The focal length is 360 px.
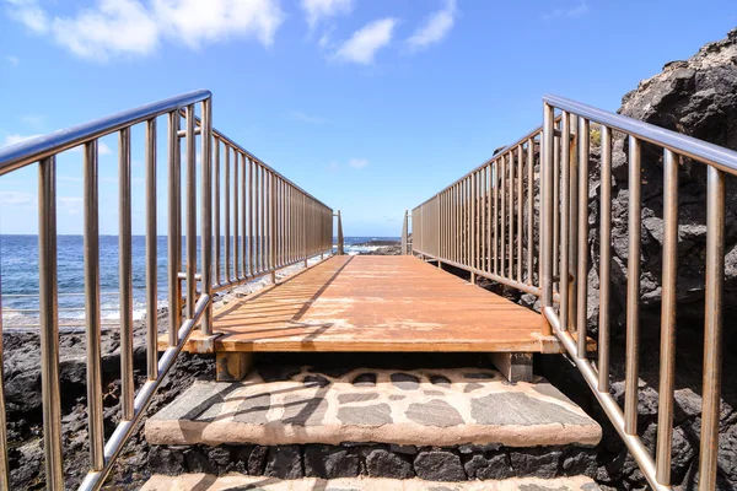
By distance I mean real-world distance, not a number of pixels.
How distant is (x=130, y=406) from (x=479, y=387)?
143 cm

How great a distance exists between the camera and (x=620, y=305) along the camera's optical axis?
3047 millimetres

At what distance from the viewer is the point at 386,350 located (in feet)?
5.70

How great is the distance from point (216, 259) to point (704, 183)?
318cm

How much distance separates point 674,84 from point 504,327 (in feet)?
7.35

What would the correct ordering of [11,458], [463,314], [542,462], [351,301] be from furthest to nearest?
[11,458]
[351,301]
[463,314]
[542,462]

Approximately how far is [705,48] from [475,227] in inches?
103

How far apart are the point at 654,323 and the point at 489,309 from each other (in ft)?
5.96

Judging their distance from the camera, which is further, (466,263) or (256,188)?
(466,263)

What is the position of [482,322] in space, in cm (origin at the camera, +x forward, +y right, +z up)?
(210, 67, -45)

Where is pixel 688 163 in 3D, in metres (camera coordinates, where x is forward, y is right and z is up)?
(2.39, 2.14, 0.55)

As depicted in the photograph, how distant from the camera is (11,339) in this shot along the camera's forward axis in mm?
7996

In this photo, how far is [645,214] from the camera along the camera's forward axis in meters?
2.52

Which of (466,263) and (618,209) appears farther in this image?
(466,263)

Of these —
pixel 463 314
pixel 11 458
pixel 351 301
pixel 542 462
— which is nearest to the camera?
pixel 542 462

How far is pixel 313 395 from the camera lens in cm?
162

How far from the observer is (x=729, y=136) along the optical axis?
2502 mm

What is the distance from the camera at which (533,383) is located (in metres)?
1.75

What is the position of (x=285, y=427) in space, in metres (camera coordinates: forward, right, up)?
(1.39, -0.32, -0.71)

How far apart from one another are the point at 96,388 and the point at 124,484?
6.07 ft

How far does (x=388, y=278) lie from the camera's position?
14.8 feet

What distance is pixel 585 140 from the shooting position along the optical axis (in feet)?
4.92

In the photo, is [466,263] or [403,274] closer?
[466,263]
